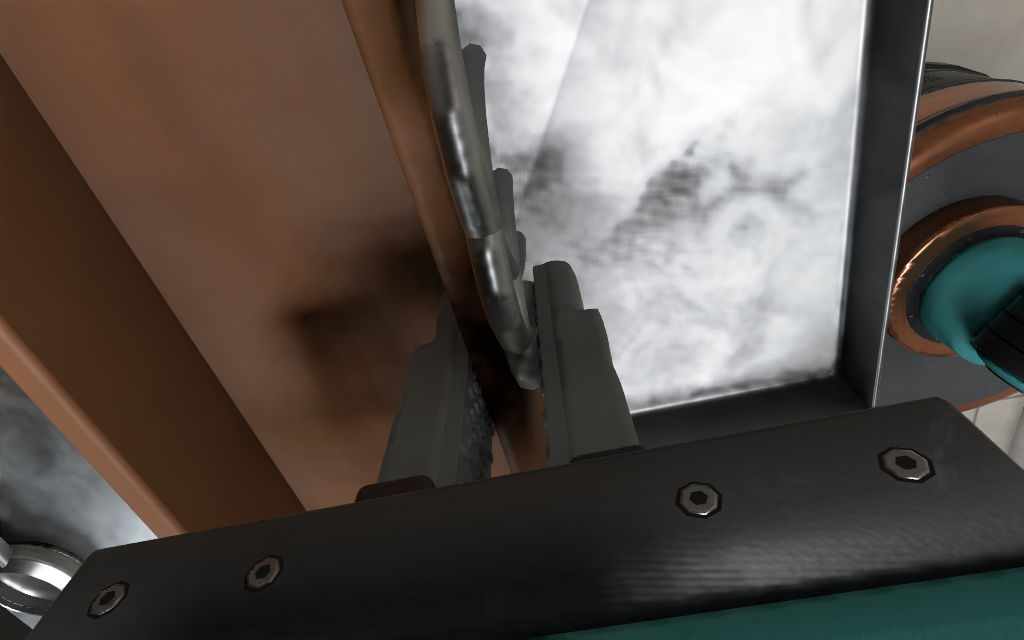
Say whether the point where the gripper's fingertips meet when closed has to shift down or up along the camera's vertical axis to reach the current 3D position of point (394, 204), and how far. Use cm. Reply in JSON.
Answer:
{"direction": "up", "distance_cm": 2.5}

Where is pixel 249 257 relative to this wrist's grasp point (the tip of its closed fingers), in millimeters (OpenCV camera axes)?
(-71, -12, -7)

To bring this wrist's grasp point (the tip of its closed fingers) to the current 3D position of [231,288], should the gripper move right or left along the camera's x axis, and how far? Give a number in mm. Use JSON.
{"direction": "left", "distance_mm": 79}

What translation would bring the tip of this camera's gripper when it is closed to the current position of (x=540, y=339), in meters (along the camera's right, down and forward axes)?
(0.006, 0.009, -0.038)

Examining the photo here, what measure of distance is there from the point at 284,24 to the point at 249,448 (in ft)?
0.410

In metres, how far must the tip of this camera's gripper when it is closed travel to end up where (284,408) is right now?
0.083

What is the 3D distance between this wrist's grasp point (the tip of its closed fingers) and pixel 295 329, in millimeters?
64

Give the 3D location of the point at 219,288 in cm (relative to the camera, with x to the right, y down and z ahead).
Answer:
(-8.2, -0.9, 15.0)

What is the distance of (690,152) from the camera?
0.346m

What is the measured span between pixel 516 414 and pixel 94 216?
0.382 feet

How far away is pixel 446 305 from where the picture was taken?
13.8 cm

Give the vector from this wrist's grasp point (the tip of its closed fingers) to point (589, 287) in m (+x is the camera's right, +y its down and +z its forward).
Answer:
(0.057, -0.019, 0.245)

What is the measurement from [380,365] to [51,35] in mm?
108

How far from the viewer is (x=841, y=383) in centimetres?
43.5

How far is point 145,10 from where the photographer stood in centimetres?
11.5

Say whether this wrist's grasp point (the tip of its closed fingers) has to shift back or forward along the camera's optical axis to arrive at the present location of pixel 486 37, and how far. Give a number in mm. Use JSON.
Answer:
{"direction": "forward", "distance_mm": 158}

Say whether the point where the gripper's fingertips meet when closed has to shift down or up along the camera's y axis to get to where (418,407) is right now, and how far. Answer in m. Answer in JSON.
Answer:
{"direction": "down", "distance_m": 0.022}

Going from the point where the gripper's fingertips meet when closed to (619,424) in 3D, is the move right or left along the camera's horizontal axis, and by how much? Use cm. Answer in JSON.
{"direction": "right", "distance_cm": 1.7}

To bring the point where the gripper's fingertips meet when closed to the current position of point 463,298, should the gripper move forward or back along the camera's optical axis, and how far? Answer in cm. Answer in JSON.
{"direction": "back", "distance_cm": 4.8}

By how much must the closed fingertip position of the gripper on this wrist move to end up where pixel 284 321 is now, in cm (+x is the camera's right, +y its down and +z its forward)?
(-6.6, 0.6, 0.3)
